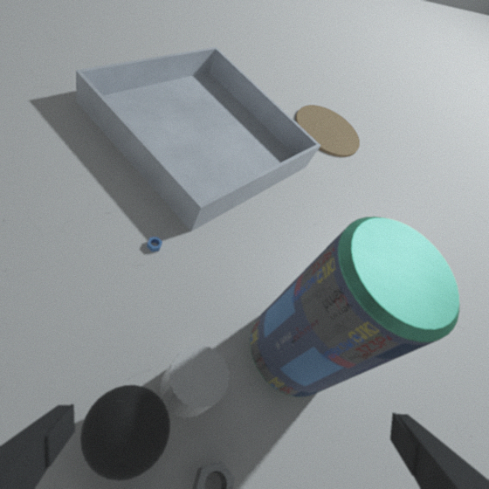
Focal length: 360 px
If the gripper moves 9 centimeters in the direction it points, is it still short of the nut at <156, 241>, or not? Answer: Yes.
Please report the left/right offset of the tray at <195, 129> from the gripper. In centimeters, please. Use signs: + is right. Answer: -4.2
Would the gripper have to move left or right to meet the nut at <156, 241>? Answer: left
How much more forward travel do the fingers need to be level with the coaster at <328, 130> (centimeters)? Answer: 32.9
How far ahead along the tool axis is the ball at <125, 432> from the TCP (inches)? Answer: 1.4
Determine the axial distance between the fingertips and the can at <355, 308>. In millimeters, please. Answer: 35
